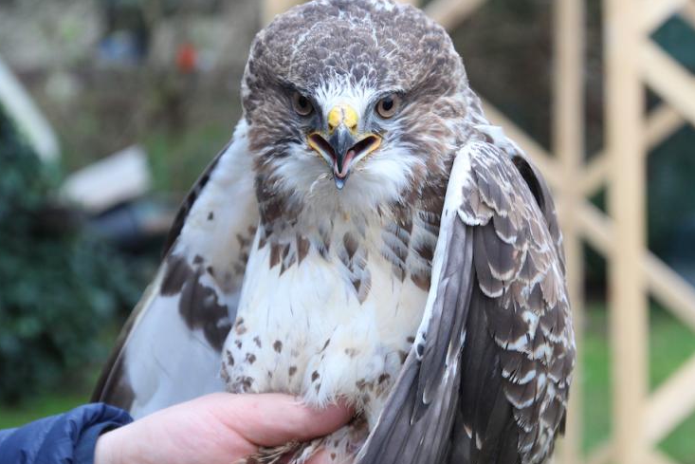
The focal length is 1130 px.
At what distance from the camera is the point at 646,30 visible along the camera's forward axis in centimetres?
403

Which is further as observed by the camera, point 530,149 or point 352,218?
point 530,149

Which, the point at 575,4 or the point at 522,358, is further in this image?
the point at 575,4

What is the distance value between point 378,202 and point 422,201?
100 millimetres

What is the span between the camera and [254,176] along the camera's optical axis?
2.65 metres

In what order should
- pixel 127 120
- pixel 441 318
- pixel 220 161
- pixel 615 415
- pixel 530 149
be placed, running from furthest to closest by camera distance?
pixel 127 120
pixel 530 149
pixel 615 415
pixel 220 161
pixel 441 318

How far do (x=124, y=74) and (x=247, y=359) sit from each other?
10.8m

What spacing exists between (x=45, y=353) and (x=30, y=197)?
120cm

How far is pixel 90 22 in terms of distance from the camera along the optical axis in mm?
13474

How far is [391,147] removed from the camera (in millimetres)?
2434

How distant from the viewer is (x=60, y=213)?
8.69 meters

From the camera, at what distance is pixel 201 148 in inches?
485

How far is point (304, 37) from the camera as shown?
240 cm

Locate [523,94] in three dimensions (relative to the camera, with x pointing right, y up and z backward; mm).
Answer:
(2013, 1571, -12887)

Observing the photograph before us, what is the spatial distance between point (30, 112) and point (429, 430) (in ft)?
24.9

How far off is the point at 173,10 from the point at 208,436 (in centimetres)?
1074

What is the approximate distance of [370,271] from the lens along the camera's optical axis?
2.52 metres

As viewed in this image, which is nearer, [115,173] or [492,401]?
[492,401]

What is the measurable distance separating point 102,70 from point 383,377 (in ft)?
36.8

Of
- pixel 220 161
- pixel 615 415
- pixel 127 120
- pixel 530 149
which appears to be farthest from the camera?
pixel 127 120

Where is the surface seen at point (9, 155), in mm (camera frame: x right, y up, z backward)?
(-2620, 594, -8658)

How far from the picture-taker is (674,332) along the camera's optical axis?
463 inches

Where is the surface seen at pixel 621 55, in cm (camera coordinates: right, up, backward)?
(98, 63, -405)
